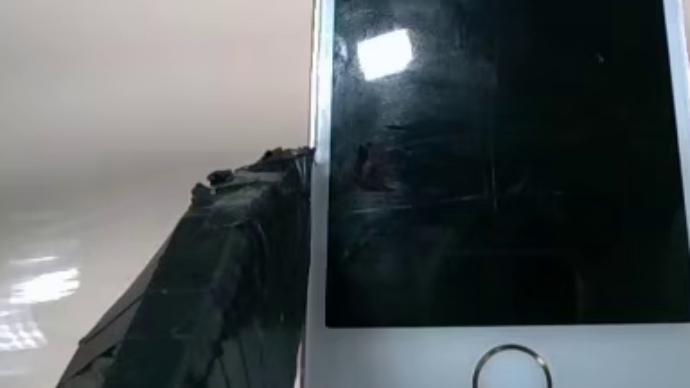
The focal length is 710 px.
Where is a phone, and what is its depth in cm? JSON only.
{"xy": [509, 295], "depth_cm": 9.2}
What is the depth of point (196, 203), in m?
0.08
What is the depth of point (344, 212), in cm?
9.7
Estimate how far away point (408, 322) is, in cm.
9.2
